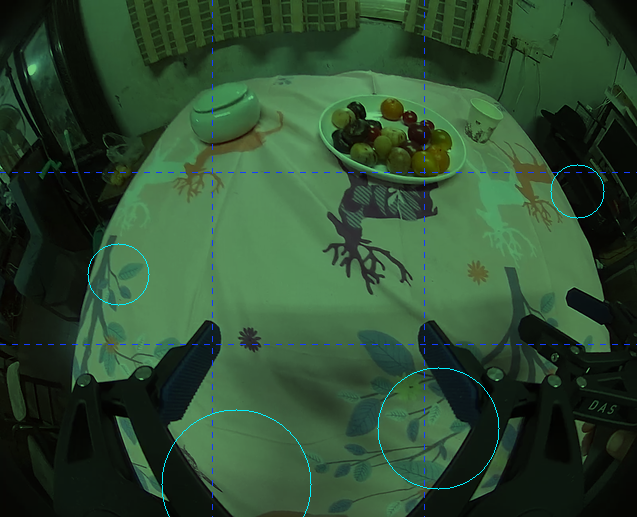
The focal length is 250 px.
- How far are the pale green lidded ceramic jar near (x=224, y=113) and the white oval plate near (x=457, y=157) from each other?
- 40.4 centimeters
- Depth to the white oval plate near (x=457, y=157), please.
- 34.0 centimeters
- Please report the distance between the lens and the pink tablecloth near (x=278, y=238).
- 30.2 centimeters
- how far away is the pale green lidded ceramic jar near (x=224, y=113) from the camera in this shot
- 35.3 centimeters
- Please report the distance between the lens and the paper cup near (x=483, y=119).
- 32.4 centimeters
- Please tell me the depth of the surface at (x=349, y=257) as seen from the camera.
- 28.5 centimeters
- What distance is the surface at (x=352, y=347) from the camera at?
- 24.0 centimeters
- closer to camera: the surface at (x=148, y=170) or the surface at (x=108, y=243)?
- The surface at (x=108, y=243)
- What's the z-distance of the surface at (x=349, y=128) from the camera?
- 32.8 centimeters
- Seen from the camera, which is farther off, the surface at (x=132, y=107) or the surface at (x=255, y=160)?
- The surface at (x=132, y=107)
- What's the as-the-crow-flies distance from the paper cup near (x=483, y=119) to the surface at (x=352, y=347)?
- 44.5 centimeters
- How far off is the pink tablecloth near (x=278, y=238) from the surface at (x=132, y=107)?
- 134.5 centimeters
